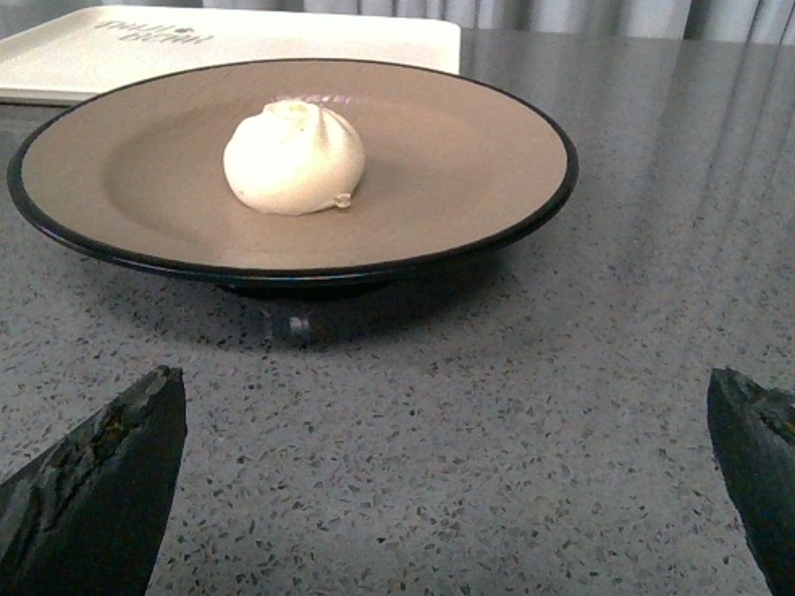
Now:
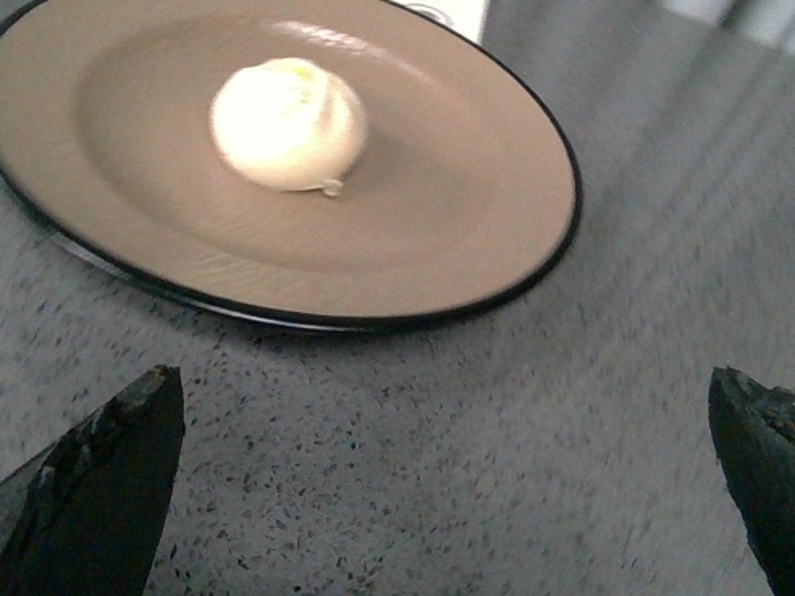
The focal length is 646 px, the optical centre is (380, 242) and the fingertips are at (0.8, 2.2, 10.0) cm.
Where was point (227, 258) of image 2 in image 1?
[255, 254]
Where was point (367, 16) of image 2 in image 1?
[348, 76]
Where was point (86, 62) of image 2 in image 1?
[108, 151]
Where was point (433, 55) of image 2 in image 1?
[416, 91]
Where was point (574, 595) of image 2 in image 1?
[671, 501]
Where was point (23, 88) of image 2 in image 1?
[57, 172]
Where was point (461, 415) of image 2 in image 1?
[514, 371]
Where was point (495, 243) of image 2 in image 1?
[501, 205]
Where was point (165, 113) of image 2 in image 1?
[184, 179]
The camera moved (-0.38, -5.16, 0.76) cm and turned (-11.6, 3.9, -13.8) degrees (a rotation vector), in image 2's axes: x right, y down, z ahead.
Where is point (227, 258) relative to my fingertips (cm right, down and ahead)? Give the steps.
Same point in image 1: (255, 254)
Lens distortion: small
With the camera's turn undone = (255, 254) rotated by (11.6, -3.9, 13.8) degrees = (223, 85)
Parallax in y = 85 - 258 = -173 px
Pixels from centre = 85 - 242 = -157 px
Depth = (focal length * move down - pixels from centre * move ahead) / parallax = (646 * (-5.16) - (-157) * 0.76) / (-173) = (-3333.36 - (-119.32)) / (-173) = -3214.04 / (-173) = 18.6 cm
Right of the camera = (x - centre x) * depth / focal length = (227 - 380) * 18.6 / 646 = -4.4 cm
Down from the camera = (y - centre y) * depth / focal length = (258 - 242) * 18.6 / 646 = 0.5 cm
Offset = (right, down, depth) - fingertips = (-4.4, 0.5, 18.6) - (0.8, 2.2, 10.0) = (-5.2, -1.7, 8.6) cm
Between the fingers? no
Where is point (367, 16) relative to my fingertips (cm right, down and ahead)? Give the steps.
Same point in image 1: (348, 76)
Lens distortion: small
With the camera's turn undone = (348, 76) rotated by (11.6, -3.9, 13.8) degrees = (360, -82)
Parallax in y = -82 - 16 = -98 px
Pixels from centre = -82 - 242 = -324 px
Depth = (focal length * move down - pixels from centre * move ahead) / parallax = (646 * (-5.16) - (-324) * 0.76) / (-98) = (-3333.36 - (-246.24)) / (-98) = -3087.12 / (-98) = 31.5 cm
Right of the camera = (x - centre x) * depth / focal length = (367 - 380) * 31.5 / 646 = -0.6 cm
Down from the camera = (y - centre y) * depth / focal length = (16 - 242) * 31.5 / 646 = -11.0 cm
Offset = (right, down, depth) - fingertips = (-0.6, -11.0, 31.5) - (0.8, 2.2, 10.0) = (-1.4, -13.2, 21.5) cm
Between the fingers? no
